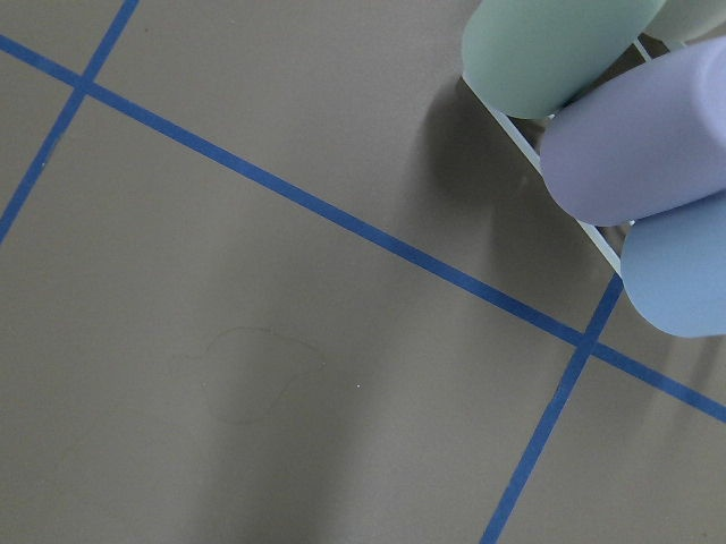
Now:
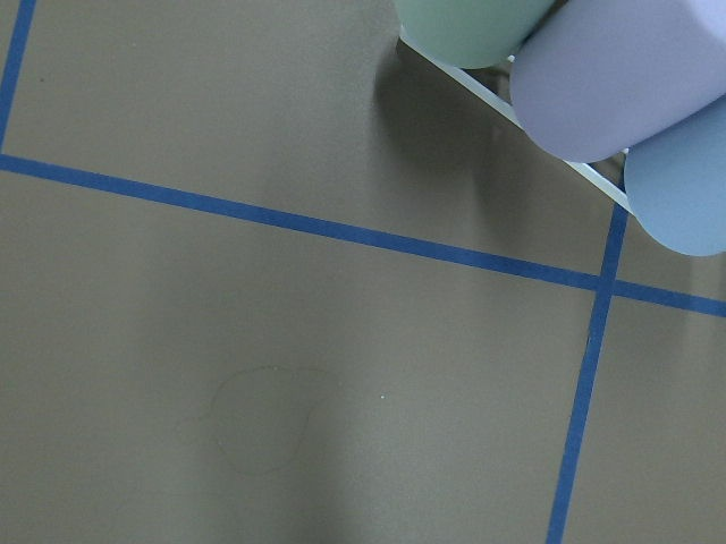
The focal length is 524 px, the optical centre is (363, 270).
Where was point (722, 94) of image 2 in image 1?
[717, 191]
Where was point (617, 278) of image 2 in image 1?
[599, 340]
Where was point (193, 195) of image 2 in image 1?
[244, 162]
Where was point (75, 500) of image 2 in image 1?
[63, 398]
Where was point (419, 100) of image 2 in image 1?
[464, 134]
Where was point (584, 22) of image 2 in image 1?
[615, 100]
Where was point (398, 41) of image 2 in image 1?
[459, 78]
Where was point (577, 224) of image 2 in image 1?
[576, 282]
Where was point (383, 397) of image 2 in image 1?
[359, 386]
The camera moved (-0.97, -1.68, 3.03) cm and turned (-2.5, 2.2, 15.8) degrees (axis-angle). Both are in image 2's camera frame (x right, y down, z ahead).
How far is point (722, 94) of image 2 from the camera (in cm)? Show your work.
In image 1: (717, 191)
Lens distortion: small
Corrected for the turn = (717, 191) rotated by (2.5, -2.2, -15.8) degrees = (655, 80)
Disparity in x = 655 - 722 = -67 px
Pixels from centre = 655 - 363 = 292 px
Depth = (focal length × move right - pixels from centre × move ahead) / disparity = (524 × (-0.97) - 292 × 3.03) / (-67) = (-508.28 - 884.76) / (-67) = -1393.04 / (-67) = 20.8 cm
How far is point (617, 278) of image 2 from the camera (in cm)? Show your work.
In image 1: (599, 340)
Lens distortion: small
Corrected for the turn = (599, 340) rotated by (2.5, -2.2, -15.8) degrees = (582, 253)
Disparity in x = 582 - 617 = -35 px
Pixels from centre = 582 - 363 = 219 px
Depth = (focal length × move right - pixels from centre × move ahead) / disparity = (524 × (-0.97) - 219 × 3.03) / (-35) = (-508.28 - 663.57) / (-35) = -1171.85 / (-35) = 33.5 cm
